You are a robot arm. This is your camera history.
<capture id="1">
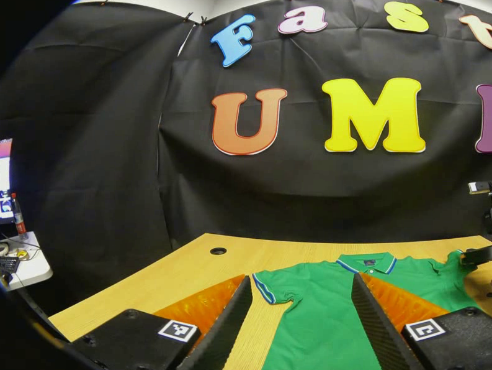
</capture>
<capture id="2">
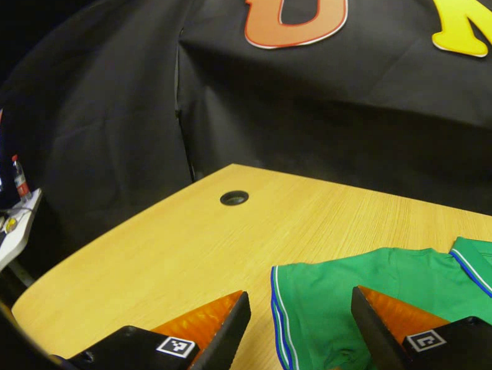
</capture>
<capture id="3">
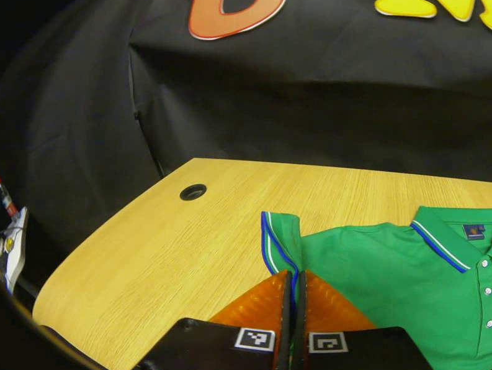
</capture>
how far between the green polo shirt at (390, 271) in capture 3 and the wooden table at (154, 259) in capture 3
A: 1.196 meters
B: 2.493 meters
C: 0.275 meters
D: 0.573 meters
C
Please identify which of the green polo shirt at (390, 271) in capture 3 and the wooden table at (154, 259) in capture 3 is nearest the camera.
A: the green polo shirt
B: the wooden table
A
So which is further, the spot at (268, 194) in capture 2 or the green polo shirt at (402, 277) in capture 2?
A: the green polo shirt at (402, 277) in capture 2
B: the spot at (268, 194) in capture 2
B
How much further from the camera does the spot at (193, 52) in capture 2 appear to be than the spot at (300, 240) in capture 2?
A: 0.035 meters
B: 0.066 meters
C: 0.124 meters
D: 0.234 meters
D
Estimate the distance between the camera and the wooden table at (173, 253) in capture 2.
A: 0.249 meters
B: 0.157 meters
A
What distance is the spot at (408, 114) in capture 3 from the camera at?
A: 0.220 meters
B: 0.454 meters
A
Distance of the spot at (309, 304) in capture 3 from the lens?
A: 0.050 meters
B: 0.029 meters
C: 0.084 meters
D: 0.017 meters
C
